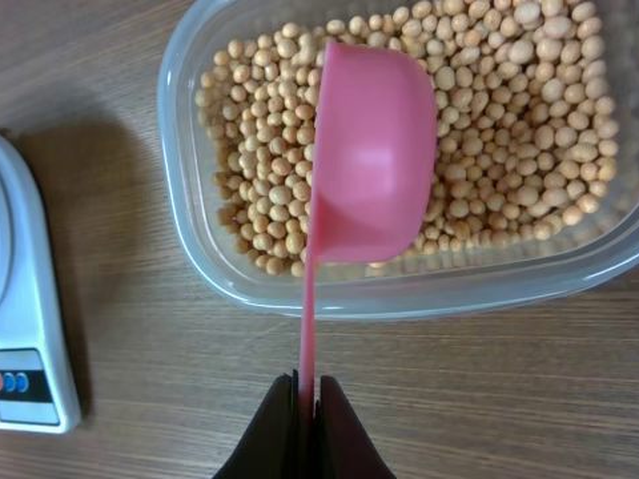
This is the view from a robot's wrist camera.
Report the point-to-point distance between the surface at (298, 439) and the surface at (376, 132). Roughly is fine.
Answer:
~8 cm.
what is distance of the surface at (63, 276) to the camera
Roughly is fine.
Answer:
~29 cm.
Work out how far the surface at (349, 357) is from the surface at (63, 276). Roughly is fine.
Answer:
~21 cm.
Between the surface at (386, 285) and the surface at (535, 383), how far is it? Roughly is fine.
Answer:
~10 cm.
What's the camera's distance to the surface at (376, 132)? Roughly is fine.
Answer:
~11 cm.
